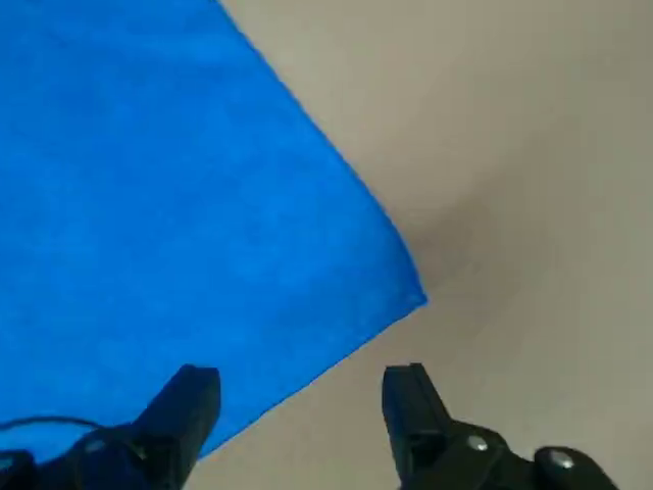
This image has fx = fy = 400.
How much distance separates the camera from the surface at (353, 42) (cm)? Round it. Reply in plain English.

The surface at (353, 42) is at a depth of 26 cm.

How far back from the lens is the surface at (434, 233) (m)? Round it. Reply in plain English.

The z-distance from the camera to the surface at (434, 233) is 0.29 m.

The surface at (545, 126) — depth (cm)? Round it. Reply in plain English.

The surface at (545, 126) sits 28 cm from the camera.

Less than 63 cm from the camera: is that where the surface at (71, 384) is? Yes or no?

yes

